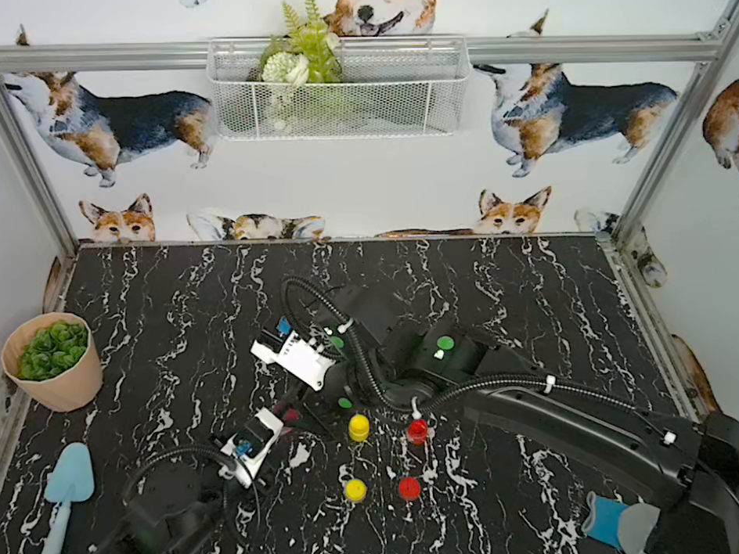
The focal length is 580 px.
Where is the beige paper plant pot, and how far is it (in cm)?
(64, 390), 90.5 cm
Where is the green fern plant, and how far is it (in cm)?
(307, 52), 84.0 cm
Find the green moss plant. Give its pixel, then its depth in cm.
(55, 347), 92.7 cm
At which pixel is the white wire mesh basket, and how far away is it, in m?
(416, 84), 0.863 m
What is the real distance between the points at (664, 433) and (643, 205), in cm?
87.2
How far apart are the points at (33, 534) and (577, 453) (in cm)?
77.3
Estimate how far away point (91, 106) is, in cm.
103.7
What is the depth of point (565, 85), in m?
1.02
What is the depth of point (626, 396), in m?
1.00
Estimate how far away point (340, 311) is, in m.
0.55
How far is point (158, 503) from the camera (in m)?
0.57
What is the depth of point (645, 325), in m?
1.12
